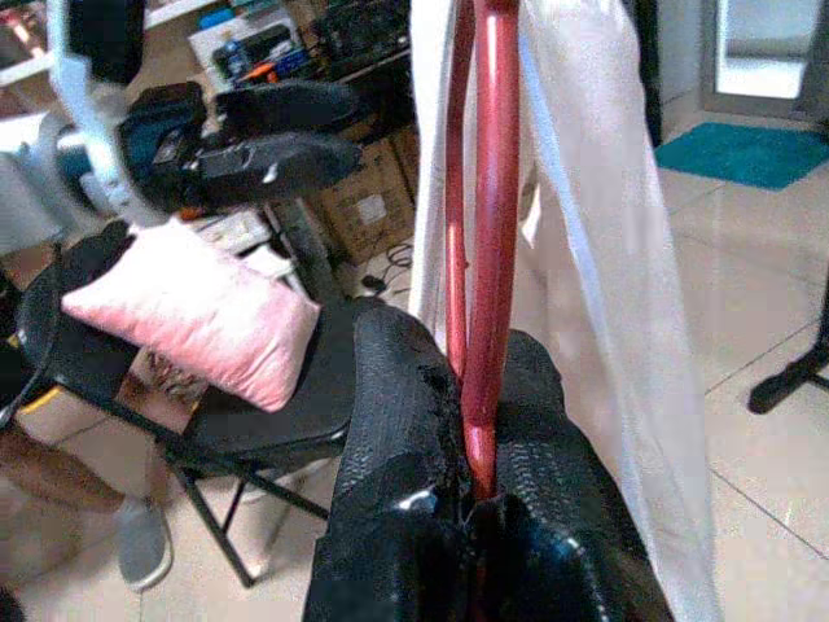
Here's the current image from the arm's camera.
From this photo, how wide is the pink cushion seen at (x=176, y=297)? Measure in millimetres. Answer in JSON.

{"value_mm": 203}

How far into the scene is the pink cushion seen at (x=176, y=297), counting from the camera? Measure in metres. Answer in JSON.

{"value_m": 0.838}

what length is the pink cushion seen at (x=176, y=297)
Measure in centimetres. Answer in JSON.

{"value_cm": 33.7}

